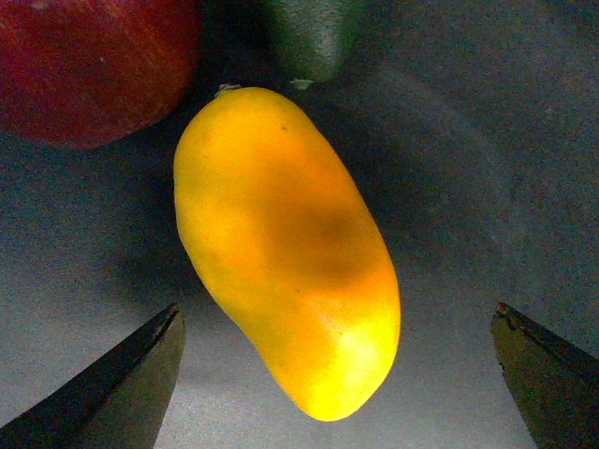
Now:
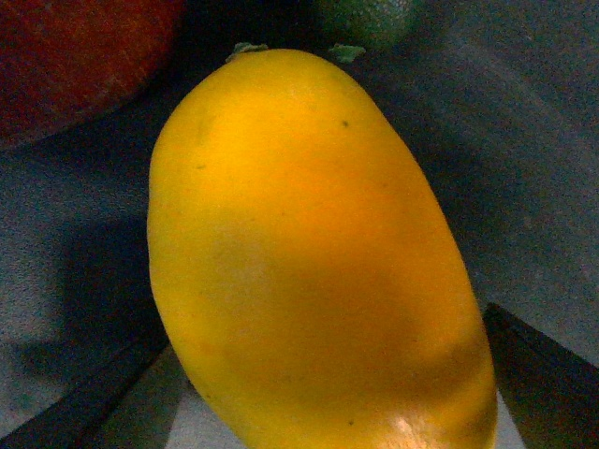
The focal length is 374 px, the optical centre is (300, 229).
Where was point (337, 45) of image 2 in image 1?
[294, 79]
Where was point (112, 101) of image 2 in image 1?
[158, 116]
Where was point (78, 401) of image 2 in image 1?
on the gripper
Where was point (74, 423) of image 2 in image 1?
on the gripper
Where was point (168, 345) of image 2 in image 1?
on the gripper
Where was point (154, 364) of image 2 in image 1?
on the gripper
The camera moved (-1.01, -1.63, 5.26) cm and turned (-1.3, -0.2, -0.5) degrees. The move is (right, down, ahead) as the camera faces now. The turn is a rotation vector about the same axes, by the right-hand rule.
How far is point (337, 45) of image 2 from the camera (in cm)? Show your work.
Match in image 1: (294, 79)
Lens distortion: small
Corrected for the turn = (294, 79) rotated by (1.3, 0.2, 0.5) degrees = (297, 69)
Disparity in x = 297 - 337 = -40 px
Pixels from centre = 297 - 300 = -3 px
Depth = (focal length * move right - pixels from centre * move ahead) / disparity = (374 * (-1.01) - (-3) * 5.26) / (-40) = (-377.74 - (-15.78)) / (-40) = -361.96 / (-40) = 9.0 cm
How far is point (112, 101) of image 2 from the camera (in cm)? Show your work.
Match in image 1: (158, 116)
Lens distortion: small
Corrected for the turn = (158, 116) rotated by (1.3, 0.2, 0.5) degrees = (160, 106)
Disparity in x = 160 - 112 = 48 px
Pixels from centre = 160 - 300 = -140 px
Depth = (focal length * move right - pixels from centre * move ahead) / disparity = (374 * (-1.01) - (-140) * 5.26) / 48 = (-377.74 - (-736.4)) / 48 = 358.66 / 48 = 7.5 cm
